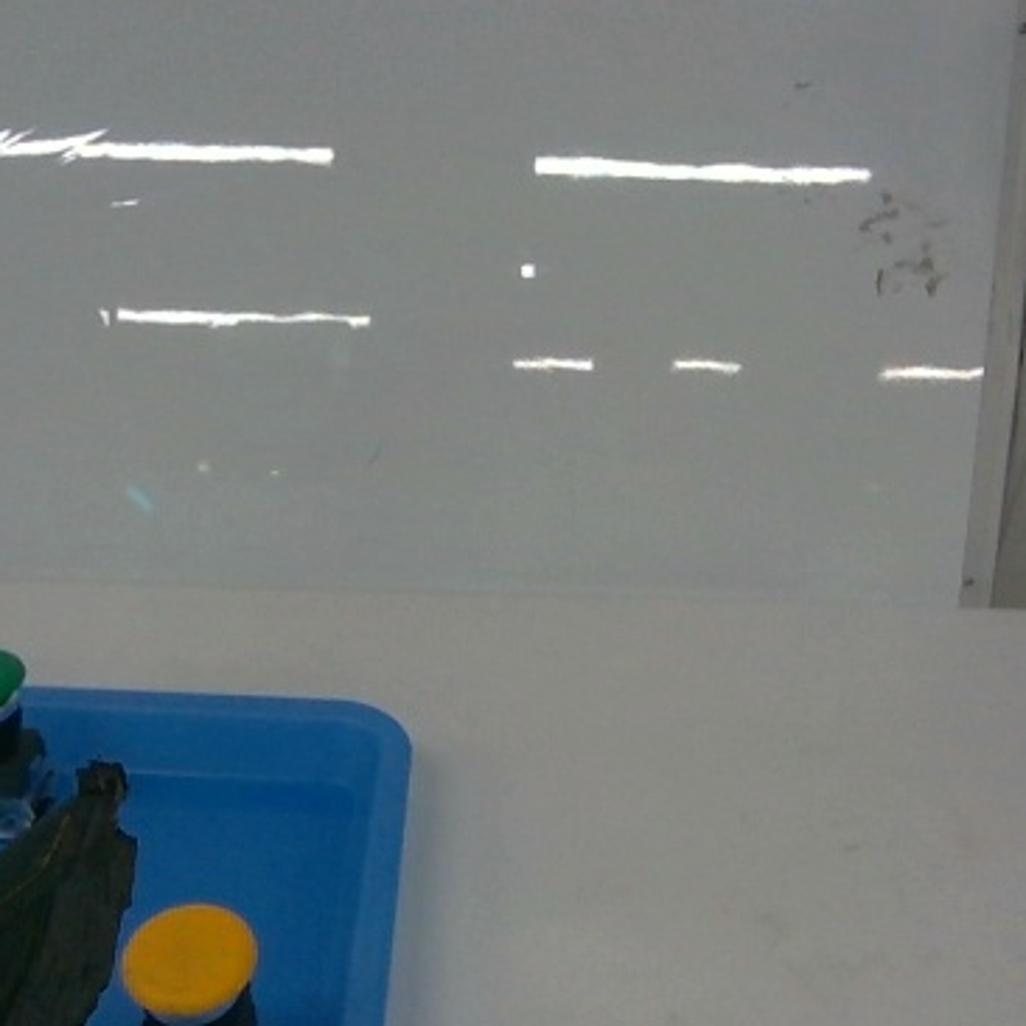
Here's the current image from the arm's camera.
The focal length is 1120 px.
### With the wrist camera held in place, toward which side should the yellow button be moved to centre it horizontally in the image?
right

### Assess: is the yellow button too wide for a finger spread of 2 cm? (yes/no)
yes

